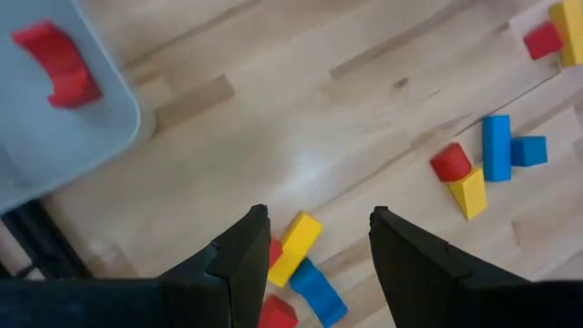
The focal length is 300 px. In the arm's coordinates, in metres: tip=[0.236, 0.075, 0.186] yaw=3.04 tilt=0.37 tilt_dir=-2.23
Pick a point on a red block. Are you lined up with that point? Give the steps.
Red block: pixel (59, 62)
Where the gripper would land: (266, 179)
Offset right in the image ~ -0.174 m
Offset up in the image ~ 0.102 m
Image right, in the arm's axes = (cos(yaw), sin(yaw)) = (cos(3.04), sin(3.04)) = (-0.995, 0.101)
Image up, in the arm's axes = (-sin(yaw), cos(yaw)) = (-0.101, -0.995)
Move = offset right * image right + offset up * image up = -0.174 * (-0.995, 0.101) + 0.102 * (-0.101, -0.995) = (0.163, -0.119) m
New position = tip + move = (0.236, 0.075) + (0.163, -0.119) = (0.399, -0.044) m
Distance to move = sqrt(0.163**2 + (-0.119)**2) = 0.202 m
Lined up (within 0.02 m)? 0.202 >= 0.02, so no
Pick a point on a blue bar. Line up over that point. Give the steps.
Blue bar: pixel (317, 291)
Where the gripper would land: (266, 179)
Offset right in the image ~ 0.051 m
Offset up in the image ~ -0.116 m
Image right, in the arm's axes = (cos(yaw), sin(yaw)) = (cos(3.04), sin(3.04)) = (-0.995, 0.101)
Image up, in the arm's axes = (-sin(yaw), cos(yaw)) = (-0.101, -0.995)
Move = offset right * image right + offset up * image up = 0.051 * (-0.995, 0.101) + (-0.116) * (-0.101, -0.995) = (-0.039, 0.121) m
New position = tip + move = (0.236, 0.075) + (-0.039, 0.121) = (0.197, 0.196) m
Distance to move = sqrt((-0.039)**2 + 0.121**2) = 0.127 m
Lined up already (within 0.02 m)? 0.127 >= 0.02, so no
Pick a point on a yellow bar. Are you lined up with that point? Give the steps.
Yellow bar: pixel (293, 246)
Where the gripper would land: (266, 179)
Offset right in the image ~ 0.025 m
Offset up in the image ~ -0.067 m
Image right, in the arm's axes = (cos(yaw), sin(yaw)) = (cos(3.04), sin(3.04)) = (-0.995, 0.101)
Image up, in the arm's axes = (-sin(yaw), cos(yaw)) = (-0.101, -0.995)
Move = offset right * image right + offset up * image up = 0.025 * (-0.995, 0.101) + (-0.067) * (-0.101, -0.995) = (-0.018, 0.069) m
New position = tip + move = (0.236, 0.075) + (-0.018, 0.069) = (0.218, 0.144) m
Distance to move = sqrt((-0.018)**2 + 0.069**2) = 0.071 m
Lined up (within 0.02 m)? 0.071 >= 0.02, so no
